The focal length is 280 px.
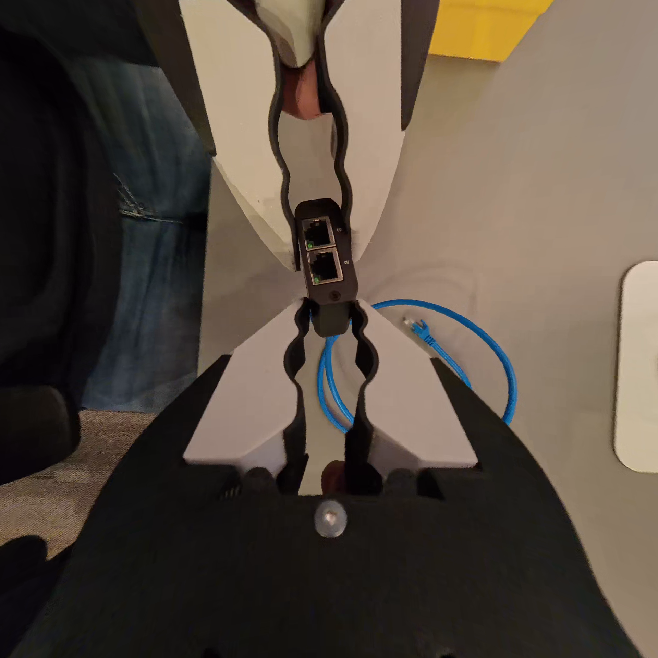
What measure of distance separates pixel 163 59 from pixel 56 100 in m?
0.286

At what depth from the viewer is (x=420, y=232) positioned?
0.299 m

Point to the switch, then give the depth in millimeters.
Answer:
(326,256), 124 millimeters

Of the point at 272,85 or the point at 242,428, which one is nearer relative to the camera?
the point at 242,428

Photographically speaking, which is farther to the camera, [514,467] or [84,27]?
[84,27]

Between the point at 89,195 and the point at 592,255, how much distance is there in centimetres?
52.4

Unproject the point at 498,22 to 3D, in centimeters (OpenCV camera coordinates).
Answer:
(15.7, -28.4, 25.5)

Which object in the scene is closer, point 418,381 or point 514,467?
point 514,467

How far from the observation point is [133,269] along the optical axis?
309mm

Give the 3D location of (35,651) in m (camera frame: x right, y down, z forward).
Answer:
(-0.041, 0.045, 0.039)

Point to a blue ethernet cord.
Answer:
(420,302)

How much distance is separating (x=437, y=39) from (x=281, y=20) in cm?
27.6

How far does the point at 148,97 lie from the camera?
299 millimetres

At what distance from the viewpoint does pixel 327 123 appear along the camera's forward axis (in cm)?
29.7

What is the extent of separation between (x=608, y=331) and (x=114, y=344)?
54.8 centimetres

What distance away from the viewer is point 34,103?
0.778 feet

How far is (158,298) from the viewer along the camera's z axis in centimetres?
32.4

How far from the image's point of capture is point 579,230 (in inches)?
11.85

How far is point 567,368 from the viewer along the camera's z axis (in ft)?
0.986
